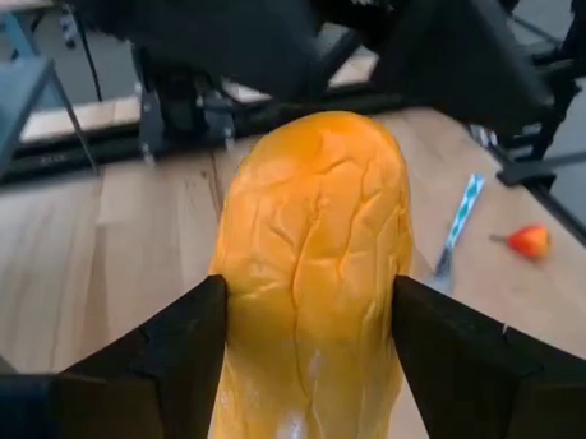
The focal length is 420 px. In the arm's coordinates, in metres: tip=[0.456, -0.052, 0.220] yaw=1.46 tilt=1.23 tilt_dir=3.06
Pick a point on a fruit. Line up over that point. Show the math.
Fruit: pixel (313, 248)
Going straight down, the gripper lands at: (311, 297)
Offset right in the image ≈ 0.001 m
Offset up in the image ≈ -0.002 m
Image right, in the arm's axes = (cos(yaw), sin(yaw)) = (cos(1.46), sin(1.46)) = (0.111, 0.994)
Image up, in the arm's axes = (-sin(yaw), cos(yaw)) = (-0.994, 0.111)
Move = offset right · image right + offset up · image up = 0.001 · (0.111, 0.994) + (-0.002) · (-0.994, 0.111) = (0.002, 0.001) m
Goal = tip + move = (0.456, -0.052) + (0.002, 0.001) = (0.458, -0.051) m
Distance to move = √(0.002² + 0.001²) = 0.002 m
Lined up already (within 0.02 m)? 0.002 < 0.02, so yes
